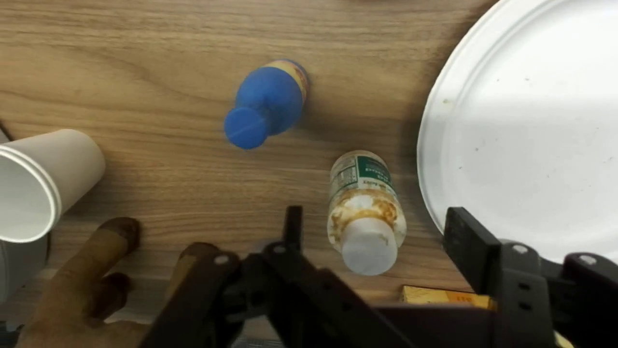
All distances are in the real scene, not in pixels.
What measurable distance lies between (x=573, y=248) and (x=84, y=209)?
1.234 ft

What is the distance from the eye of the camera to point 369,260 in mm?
165

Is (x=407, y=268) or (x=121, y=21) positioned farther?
(x=407, y=268)

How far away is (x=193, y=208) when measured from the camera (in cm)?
27.6

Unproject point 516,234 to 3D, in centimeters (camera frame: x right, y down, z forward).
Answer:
(15.1, 4.3, 26.1)

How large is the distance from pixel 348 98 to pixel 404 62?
4.1 centimetres

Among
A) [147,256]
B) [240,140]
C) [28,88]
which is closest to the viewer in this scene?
[240,140]

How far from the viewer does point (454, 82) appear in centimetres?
21.0

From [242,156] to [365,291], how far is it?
0.15 meters

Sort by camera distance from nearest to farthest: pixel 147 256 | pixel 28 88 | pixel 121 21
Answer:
pixel 121 21, pixel 28 88, pixel 147 256

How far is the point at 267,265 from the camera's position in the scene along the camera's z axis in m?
0.11

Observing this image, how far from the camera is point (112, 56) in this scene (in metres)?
0.23

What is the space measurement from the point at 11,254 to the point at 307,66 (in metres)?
0.25

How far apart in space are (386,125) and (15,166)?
0.771ft

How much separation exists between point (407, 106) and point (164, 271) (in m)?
0.24

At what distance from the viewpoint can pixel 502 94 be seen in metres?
0.22

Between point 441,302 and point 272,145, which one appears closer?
point 272,145

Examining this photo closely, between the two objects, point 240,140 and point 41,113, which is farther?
point 41,113

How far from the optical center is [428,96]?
0.752ft

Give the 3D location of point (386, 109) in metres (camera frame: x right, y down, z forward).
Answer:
(0.050, -0.044, 0.235)

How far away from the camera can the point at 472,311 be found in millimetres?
94

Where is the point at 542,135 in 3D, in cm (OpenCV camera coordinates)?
(15.2, -2.7, 23.2)

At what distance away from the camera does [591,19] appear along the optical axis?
7.79 inches
